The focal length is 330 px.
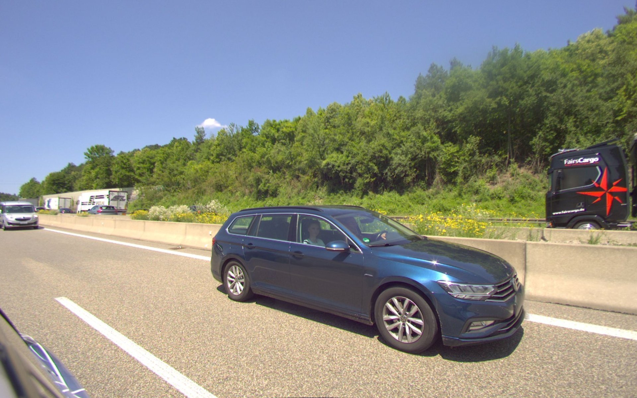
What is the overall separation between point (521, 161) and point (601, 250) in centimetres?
3327

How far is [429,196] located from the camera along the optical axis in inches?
1315

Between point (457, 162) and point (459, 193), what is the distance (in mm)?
4134

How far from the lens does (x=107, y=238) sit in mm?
15848

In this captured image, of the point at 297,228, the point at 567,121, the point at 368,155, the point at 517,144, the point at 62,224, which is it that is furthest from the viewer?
the point at 368,155

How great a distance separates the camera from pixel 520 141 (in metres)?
31.3

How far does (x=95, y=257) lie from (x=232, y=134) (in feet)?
215

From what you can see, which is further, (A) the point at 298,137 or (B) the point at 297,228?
(A) the point at 298,137

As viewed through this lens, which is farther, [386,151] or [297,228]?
[386,151]

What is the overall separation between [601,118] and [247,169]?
4591cm

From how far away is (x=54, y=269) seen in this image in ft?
26.1

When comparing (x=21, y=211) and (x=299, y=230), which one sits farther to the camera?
(x=21, y=211)

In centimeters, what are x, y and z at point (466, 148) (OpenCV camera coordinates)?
(1446, -451, 3129)

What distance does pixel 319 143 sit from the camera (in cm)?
4541

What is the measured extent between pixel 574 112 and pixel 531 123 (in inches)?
130

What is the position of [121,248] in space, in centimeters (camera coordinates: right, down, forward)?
(-691, 177, 1192)

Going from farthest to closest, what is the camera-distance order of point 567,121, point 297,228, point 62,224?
point 567,121 > point 62,224 > point 297,228

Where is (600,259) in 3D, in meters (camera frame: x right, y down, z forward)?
(3.92, 0.82, 4.51)

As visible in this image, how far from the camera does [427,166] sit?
36074 mm

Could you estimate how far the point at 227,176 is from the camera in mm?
58810

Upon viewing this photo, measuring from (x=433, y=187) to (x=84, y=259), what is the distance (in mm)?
30380

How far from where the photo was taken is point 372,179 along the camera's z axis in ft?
128

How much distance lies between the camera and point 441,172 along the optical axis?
113 ft
